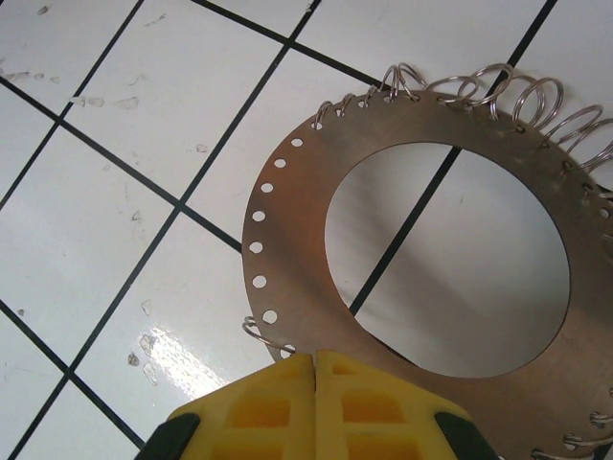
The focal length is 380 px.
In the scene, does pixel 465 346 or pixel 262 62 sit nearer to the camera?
pixel 465 346

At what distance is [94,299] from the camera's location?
19.1 cm

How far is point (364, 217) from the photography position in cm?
16.8

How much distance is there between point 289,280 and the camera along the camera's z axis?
12.1 cm

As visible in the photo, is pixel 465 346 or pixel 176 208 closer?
pixel 465 346

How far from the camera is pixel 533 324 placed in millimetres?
145

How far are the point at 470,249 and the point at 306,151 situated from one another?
0.258 ft

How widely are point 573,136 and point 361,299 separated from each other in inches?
4.33

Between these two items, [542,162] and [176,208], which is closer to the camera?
[542,162]

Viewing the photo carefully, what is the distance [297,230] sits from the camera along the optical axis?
12.8cm

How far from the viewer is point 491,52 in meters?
0.168

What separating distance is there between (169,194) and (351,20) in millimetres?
126

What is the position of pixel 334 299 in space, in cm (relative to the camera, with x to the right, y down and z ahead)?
(0.9, 2.1, 12.1)

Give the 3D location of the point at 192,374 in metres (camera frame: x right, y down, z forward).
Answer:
(-0.052, 0.064, 0.172)

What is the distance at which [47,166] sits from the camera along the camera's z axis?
21.4cm

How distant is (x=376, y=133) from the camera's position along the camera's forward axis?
159 millimetres

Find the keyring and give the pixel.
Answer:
(287, 230)

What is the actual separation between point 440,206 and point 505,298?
0.045m
